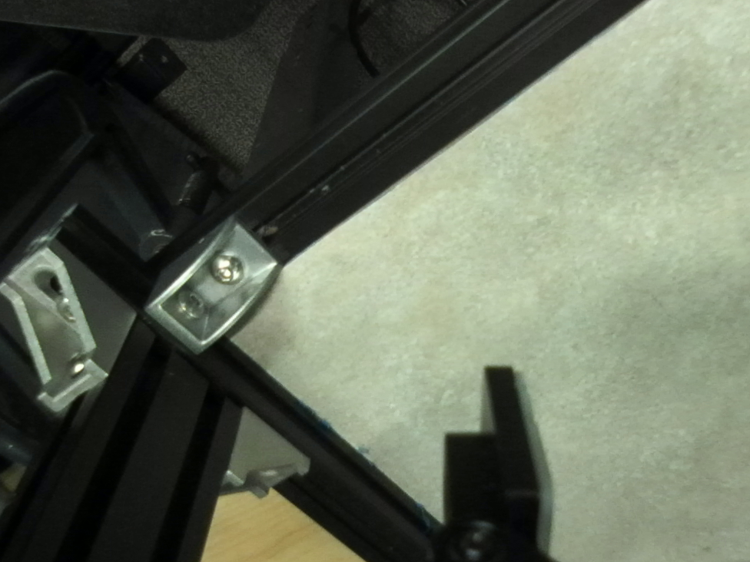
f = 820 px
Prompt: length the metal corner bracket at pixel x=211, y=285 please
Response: About 3.5 cm.

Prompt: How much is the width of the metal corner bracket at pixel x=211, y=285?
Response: About 2.0 cm.

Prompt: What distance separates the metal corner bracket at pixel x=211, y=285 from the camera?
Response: About 22.6 cm.

